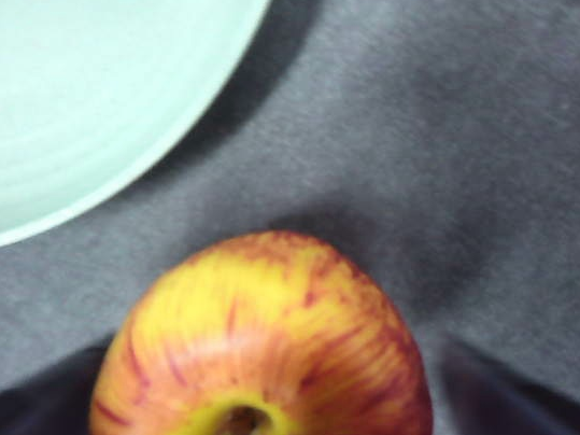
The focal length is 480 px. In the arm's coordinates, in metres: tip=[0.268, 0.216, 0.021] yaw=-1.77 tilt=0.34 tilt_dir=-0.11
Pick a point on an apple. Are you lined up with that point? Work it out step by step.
Apple: at (264, 351)
Where the gripper would land: (281, 345)
Gap right in the picture ~ -0.002 m
Gap up in the picture ~ 0.011 m
Picture right, in the arm's axes = (cos(yaw), sin(yaw)) = (cos(-1.77), sin(-1.77)) = (-0.198, -0.980)
Picture up, in the arm's axes = (-sin(yaw), cos(yaw)) = (0.980, -0.198)
Move = gap right * picture right + gap up * picture up = -0.002 * (-0.198, -0.980) + 0.011 * (0.980, -0.198) = (0.011, 0.000) m
Goal = tip + move = (0.268, 0.216) + (0.011, 0.000) = (0.279, 0.216) m
Length of the move = sqrt(0.011**2 + 0.000**2) = 0.011 m
Lined up (within 0.02 m)? 0.011 < 0.02, so yes
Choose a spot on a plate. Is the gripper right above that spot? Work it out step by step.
Plate: at (47, 101)
Where the gripper would land: (281, 345)
Gap right in the picture ~ -0.068 m
Gap up in the picture ~ 0.068 m
Picture right, in the arm's axes = (cos(yaw), sin(yaw)) = (cos(-1.77), sin(-1.77)) = (-0.198, -0.980)
Picture up, in the arm's axes = (-sin(yaw), cos(yaw)) = (0.980, -0.198)
Move = gap right * picture right + gap up * picture up = -0.068 * (-0.198, -0.980) + 0.068 * (0.980, -0.198) = (0.080, 0.053) m
Goal = tip + move = (0.268, 0.216) + (0.080, 0.053) = (0.348, 0.269) m
Length of the move = sqrt(0.080**2 + 0.053**2) = 0.096 m
Lined up (within 0.02 m)? 0.096 >= 0.02, so no
